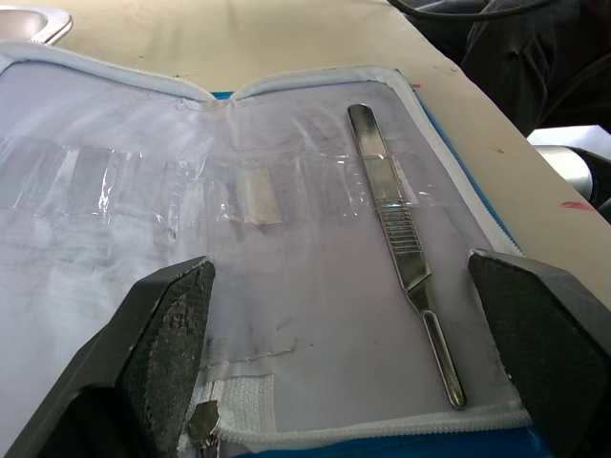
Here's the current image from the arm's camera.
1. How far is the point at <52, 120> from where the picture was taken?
around 14.2 centimetres
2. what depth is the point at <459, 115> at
around 16.8 centimetres
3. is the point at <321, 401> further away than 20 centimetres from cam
nope
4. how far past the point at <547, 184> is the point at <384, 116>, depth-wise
around 2.3 centimetres
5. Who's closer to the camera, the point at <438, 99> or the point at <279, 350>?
the point at <279, 350>
